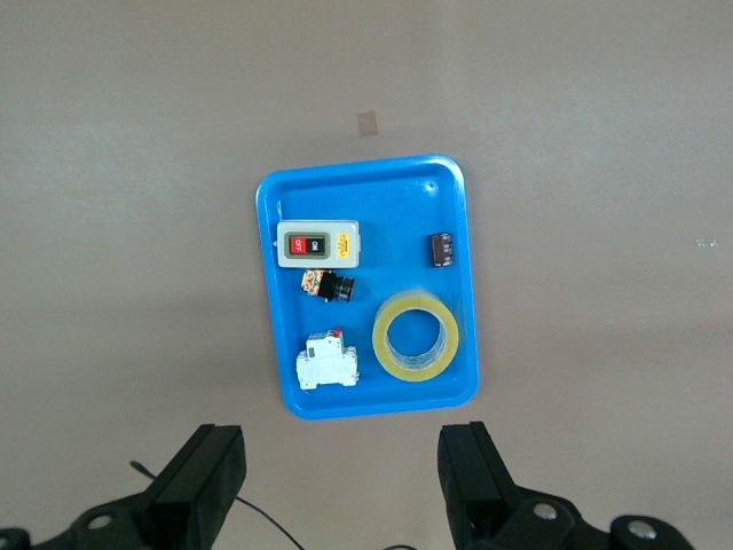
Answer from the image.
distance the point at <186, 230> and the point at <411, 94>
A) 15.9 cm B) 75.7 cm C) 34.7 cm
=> C
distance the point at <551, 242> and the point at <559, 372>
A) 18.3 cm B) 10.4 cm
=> A
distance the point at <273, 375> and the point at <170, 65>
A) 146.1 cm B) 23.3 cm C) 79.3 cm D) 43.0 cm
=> D
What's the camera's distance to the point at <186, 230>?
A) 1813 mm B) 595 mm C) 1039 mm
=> B
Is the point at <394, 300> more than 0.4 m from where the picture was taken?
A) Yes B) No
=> A
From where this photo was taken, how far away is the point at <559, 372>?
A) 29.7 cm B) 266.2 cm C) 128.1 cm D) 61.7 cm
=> D
